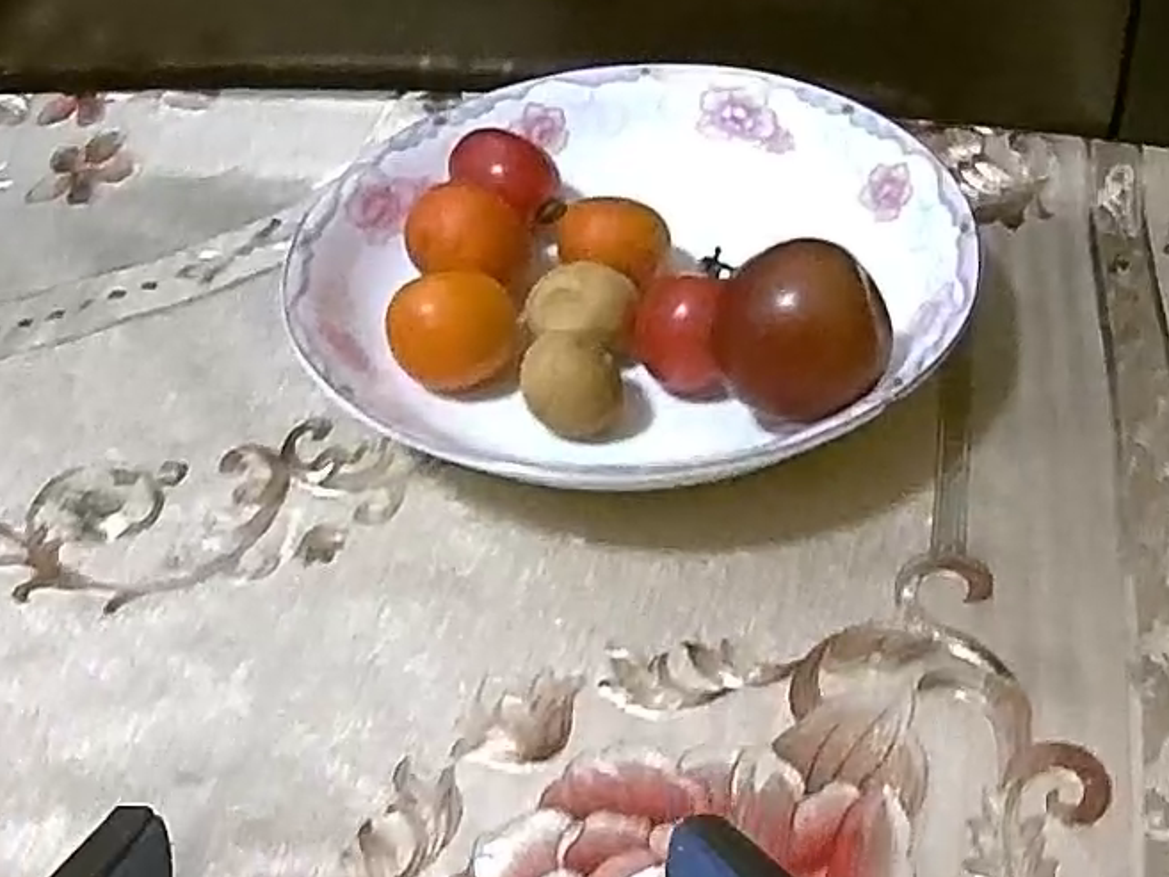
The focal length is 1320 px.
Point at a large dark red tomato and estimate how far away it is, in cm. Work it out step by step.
Pixel: (799, 321)
Opposite edges: (754, 259), (845, 404)
Apparent size = √((845 − 754)² + (404 − 259)²) = 171 px
Real size ≈ 3.8 cm
Distance from the camera = focal length × real size ÷ apparent size = 1320 × 3.8 ÷ 171 = 29.3 cm
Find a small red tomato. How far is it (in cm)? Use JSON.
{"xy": [493, 160], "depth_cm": 37.0}
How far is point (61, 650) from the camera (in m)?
0.31
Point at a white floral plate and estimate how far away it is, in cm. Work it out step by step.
Pixel: (751, 160)
Opposite edges: (283, 278), (977, 278)
Apparent size = 977 − 283 = 694 px
Real size ≈ 18.0 cm
Distance from the camera = focal length × real size ÷ apparent size = 1320 × 18.0 ÷ 694 = 34.2 cm
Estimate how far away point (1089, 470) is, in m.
0.29
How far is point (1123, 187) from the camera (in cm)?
36.2
